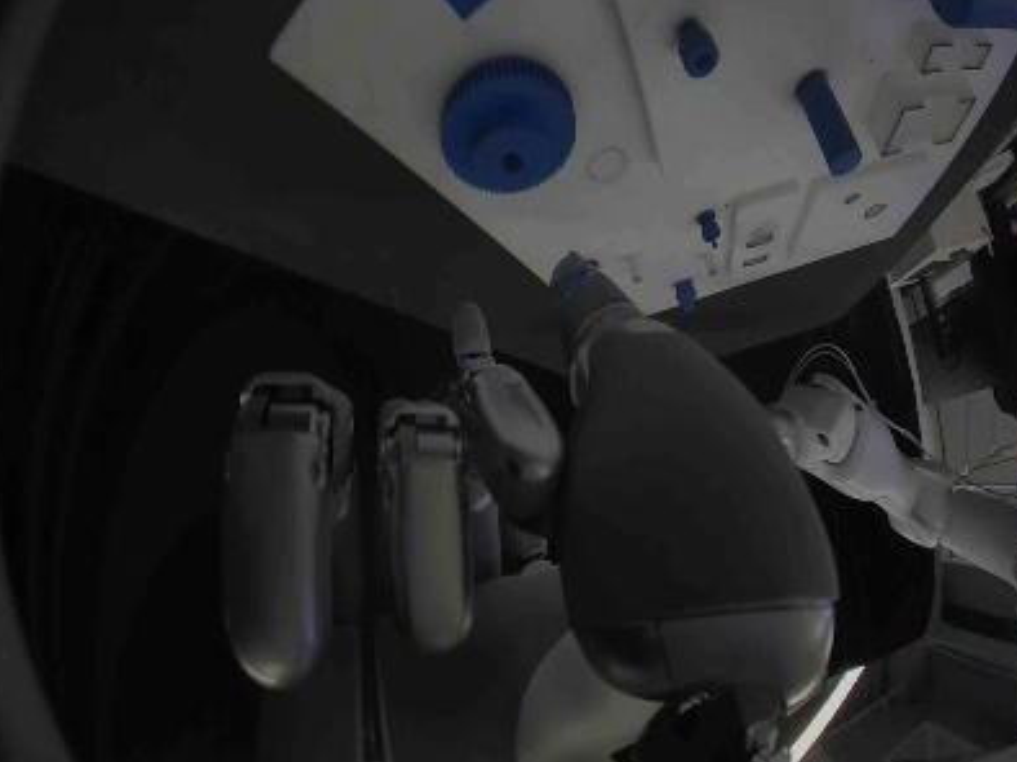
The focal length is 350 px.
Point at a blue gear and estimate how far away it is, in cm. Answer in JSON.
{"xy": [509, 122], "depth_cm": 12.3}
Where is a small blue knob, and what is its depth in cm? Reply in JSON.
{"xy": [695, 47], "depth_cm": 9.2}
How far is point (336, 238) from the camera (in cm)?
19.4
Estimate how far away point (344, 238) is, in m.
0.197
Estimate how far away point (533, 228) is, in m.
0.224
